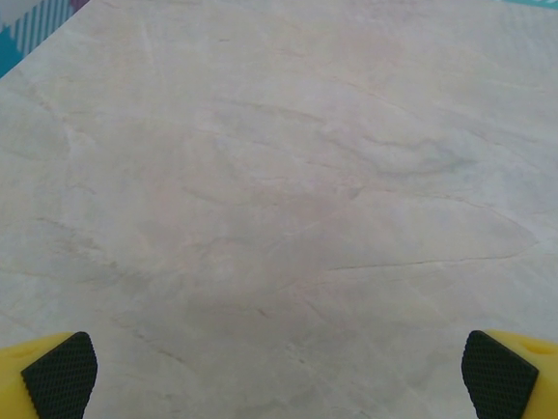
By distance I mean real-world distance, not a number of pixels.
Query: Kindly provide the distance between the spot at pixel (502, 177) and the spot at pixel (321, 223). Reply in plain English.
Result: The spot at pixel (321, 223) lies at a distance from the spot at pixel (502, 177) of about 0.121 m.
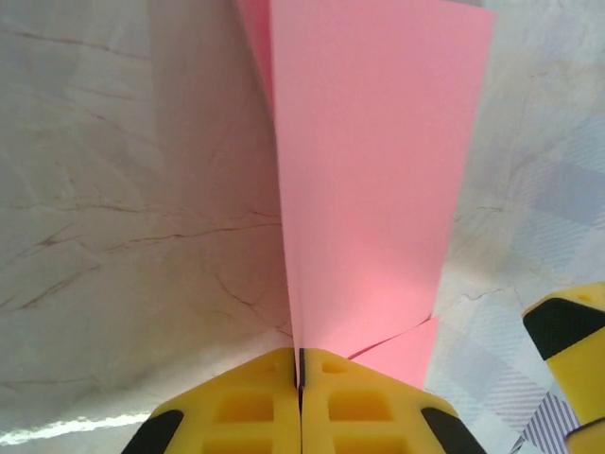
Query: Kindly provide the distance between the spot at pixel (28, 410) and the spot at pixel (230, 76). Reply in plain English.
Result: The spot at pixel (230, 76) lies at a distance from the spot at pixel (28, 410) of about 0.076 m.
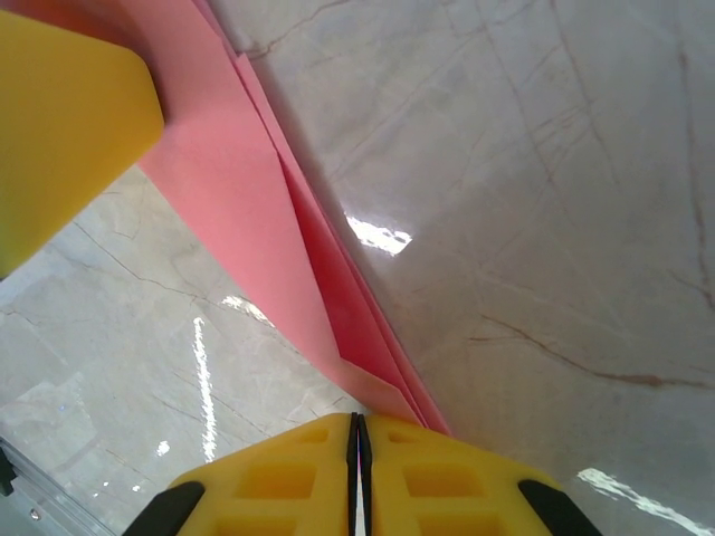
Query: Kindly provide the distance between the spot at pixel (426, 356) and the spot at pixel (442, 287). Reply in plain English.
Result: The spot at pixel (442, 287) lies at a distance from the spot at pixel (426, 356) of about 0.015 m.
